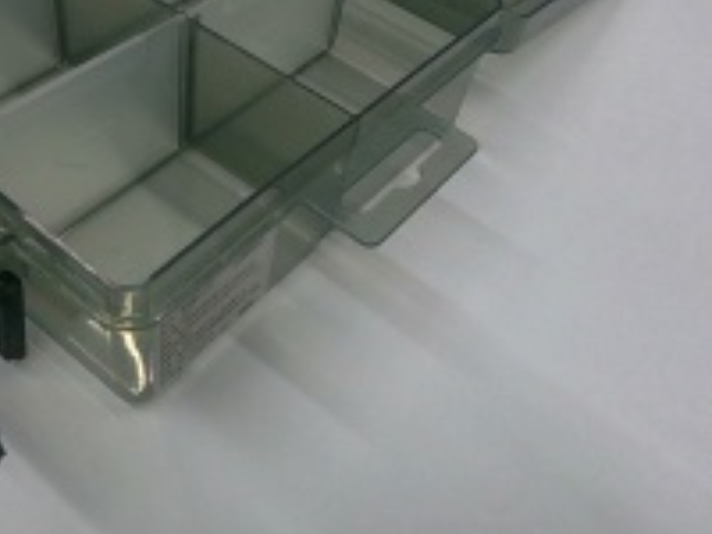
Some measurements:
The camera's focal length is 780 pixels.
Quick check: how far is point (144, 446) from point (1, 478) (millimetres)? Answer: approx. 27 millimetres
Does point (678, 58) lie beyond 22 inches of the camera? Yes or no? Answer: no
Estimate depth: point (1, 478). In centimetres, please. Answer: approx. 13.9 centimetres
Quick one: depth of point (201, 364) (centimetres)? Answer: approx. 16.3 centimetres
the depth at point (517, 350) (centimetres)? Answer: approx. 18.1 centimetres
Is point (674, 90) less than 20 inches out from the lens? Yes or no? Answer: yes
